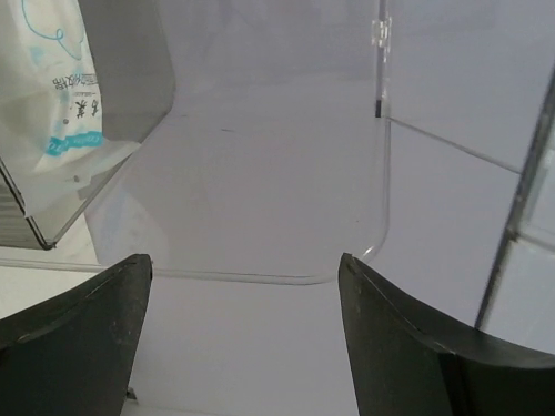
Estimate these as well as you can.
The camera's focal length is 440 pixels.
Prompt: From where the camera is, is the white-blue packet at pixel x=61, y=56 the more distant one compared to point x=214, y=173? Reply YES or NO.
Response: NO.

Prompt: quick check: point x=282, y=77 or point x=424, y=412 closer to cam? Tell me briefly.
Response: Point x=424, y=412 is nearer the lens.

Prompt: What's the camera depth reading for point x=523, y=51? Tell me briefly.
Response: 13.0 inches, roughly.

Prompt: Please report how much more distance separates the camera from point x=502, y=40 than from point x=213, y=204. Tell me briefly.
Response: 3.7 inches more distance.

